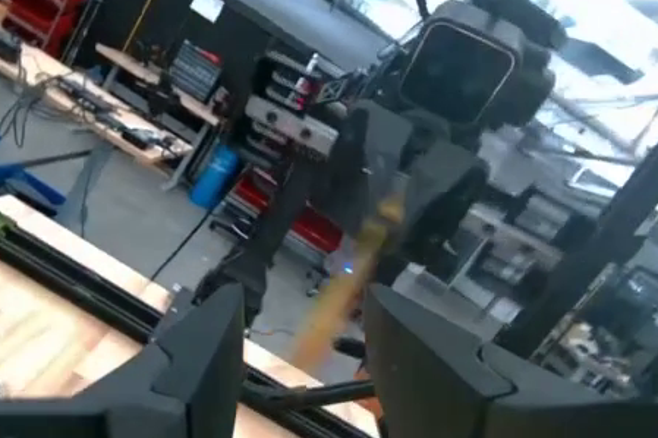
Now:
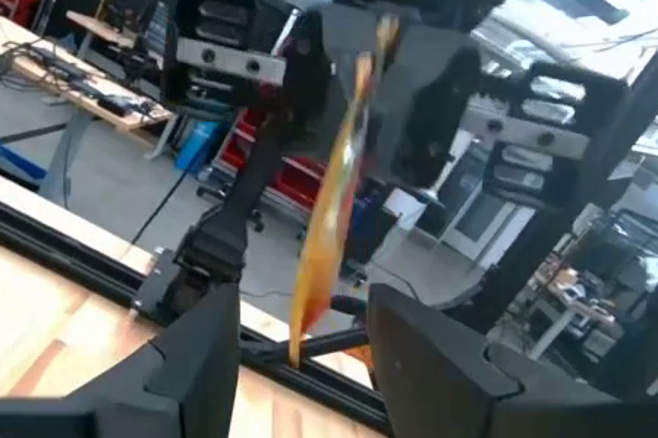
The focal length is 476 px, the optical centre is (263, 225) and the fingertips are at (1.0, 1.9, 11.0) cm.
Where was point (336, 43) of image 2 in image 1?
[376, 142]
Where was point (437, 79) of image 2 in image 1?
[449, 189]
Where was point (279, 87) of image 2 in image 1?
[324, 157]
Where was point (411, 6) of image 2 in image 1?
[442, 117]
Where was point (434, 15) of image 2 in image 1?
[460, 125]
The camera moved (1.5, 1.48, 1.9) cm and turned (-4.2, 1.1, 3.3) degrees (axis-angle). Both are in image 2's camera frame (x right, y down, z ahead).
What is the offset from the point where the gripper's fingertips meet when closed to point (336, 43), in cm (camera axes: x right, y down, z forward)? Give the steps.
Match in image 1: (376, 142)
Lens distortion: small
With the camera's turn undone = (376, 142) rotated by (4.2, -1.1, -3.3) degrees = (362, 100)
Disparity in y = 100 - 43 = 57 px
Pixels from centre = 100 - 225 = -125 px
Depth = (focal length * move down - pixels from centre * move ahead) / disparity = (476 * 1.48 - (-125) * 1.9) / 57 = (704.48 - (-237.5)) / 57 = 941.98 / 57 = 16.5 cm
Right of the camera = (x - centre x) * depth / focal length = (336 - 263) * 16.5 / 476 = 2.5 cm
Down from the camera = (y - centre y) * depth / focal length = (43 - 225) * 16.5 / 476 = -6.3 cm
Offset = (right, down, depth) - fingertips = (2.5, -6.3, 16.5) - (1.0, 1.9, 11.0) = (1.5, -8.2, 5.5) cm
If I closed now, would that point be between the fingertips? no
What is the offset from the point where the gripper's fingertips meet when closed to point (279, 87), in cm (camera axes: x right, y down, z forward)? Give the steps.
Match in image 1: (324, 157)
Lens distortion: small
With the camera's turn undone = (324, 157) rotated by (4.2, -1.1, -3.3) degrees = (310, 118)
Disparity in x = 310 - 279 = 31 px
Pixels from centre = 310 - 263 = 47 px
Depth = (focal length * move right - pixels from centre * move ahead) / disparity = (476 * 1.5 - 47 * 1.9) / 31 = (714 - 89.3) / 31 = 624.7 / 31 = 20.2 cm
Right of the camera = (x - centre x) * depth / focal length = (279 - 263) * 20.2 / 476 = 0.7 cm
Down from the camera = (y - centre y) * depth / focal length = (87 - 225) * 20.2 / 476 = -5.9 cm
Offset = (right, down, depth) - fingertips = (0.7, -5.9, 20.2) - (1.0, 1.9, 11.0) = (-0.3, -7.8, 9.2) cm
If I closed now, would that point be between the fingertips? no
